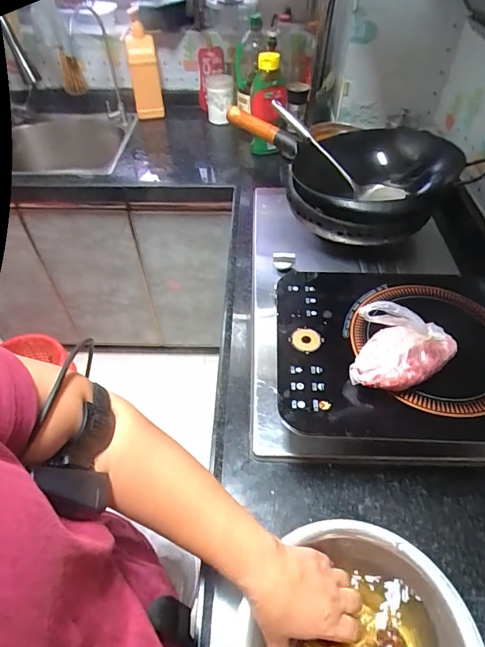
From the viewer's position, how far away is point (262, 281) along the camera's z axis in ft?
5.433

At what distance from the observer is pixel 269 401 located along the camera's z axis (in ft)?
2.056

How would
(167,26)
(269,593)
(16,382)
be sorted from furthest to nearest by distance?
(167,26) > (269,593) > (16,382)

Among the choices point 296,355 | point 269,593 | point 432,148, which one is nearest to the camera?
point 269,593

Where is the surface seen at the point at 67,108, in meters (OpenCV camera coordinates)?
(-0.614, -0.752, 1.419)

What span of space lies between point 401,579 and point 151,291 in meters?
1.153

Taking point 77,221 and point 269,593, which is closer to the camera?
point 269,593

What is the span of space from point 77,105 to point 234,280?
1.045m

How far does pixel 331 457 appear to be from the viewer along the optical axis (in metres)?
0.560

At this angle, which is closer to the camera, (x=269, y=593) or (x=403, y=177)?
(x=269, y=593)

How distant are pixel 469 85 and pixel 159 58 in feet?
3.067

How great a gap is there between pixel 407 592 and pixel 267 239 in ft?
4.005

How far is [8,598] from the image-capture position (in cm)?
19.4

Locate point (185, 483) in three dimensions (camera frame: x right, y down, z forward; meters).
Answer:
(-0.053, 0.148, 0.375)

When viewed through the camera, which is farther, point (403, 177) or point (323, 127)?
point (323, 127)

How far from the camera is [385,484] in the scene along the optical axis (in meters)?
0.545

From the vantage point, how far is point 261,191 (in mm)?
1025

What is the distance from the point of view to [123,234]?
122.6 cm

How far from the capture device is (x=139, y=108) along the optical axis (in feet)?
4.422

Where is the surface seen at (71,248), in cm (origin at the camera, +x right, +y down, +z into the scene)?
(-53.4, -23.5, 126.5)

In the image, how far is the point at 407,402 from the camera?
0.506 meters

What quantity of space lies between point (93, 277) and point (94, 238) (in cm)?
16.3

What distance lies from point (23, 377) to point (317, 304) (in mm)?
429
